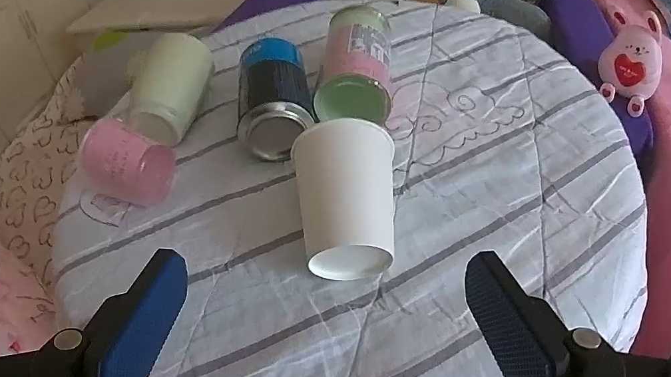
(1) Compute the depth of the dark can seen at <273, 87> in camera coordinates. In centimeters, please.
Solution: ~33.0 centimeters.
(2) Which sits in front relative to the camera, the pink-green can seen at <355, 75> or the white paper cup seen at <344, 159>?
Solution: The white paper cup.
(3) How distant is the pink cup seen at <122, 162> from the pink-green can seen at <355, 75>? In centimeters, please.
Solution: ~20.0 centimeters.
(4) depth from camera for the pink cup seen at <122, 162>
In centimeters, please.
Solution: ~30.1 centimeters.
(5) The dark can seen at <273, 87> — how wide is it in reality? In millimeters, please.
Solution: ~60 millimeters.
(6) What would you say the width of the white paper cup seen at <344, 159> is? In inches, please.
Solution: ~2.3 inches.
